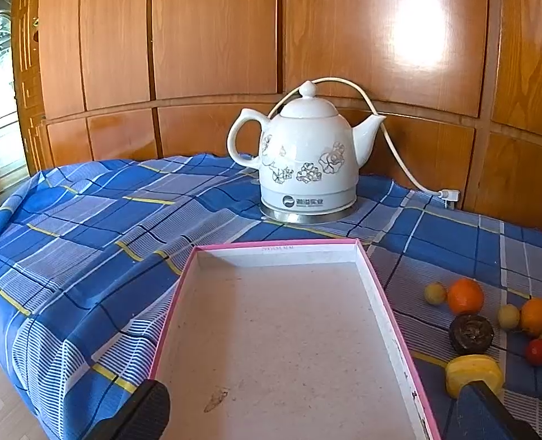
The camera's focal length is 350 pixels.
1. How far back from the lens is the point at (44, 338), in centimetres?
28.9 cm
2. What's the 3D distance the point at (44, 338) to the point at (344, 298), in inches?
12.6 in
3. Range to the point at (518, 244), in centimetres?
42.3 cm
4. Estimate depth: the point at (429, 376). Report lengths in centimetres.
23.4 cm
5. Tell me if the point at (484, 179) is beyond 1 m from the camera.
no
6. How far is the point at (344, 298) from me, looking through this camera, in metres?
0.327 m
